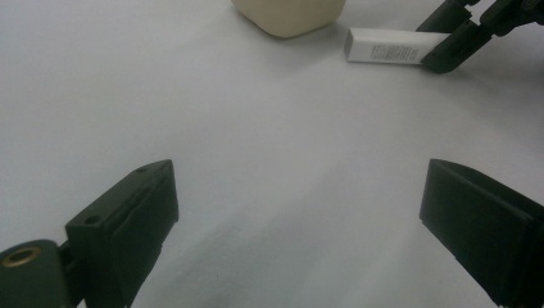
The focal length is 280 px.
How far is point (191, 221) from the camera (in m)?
0.14
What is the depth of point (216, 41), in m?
0.22
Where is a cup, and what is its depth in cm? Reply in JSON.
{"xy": [289, 16], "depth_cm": 20.3}
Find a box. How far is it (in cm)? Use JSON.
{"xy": [391, 45], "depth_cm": 20.7}
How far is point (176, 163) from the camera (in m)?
0.15
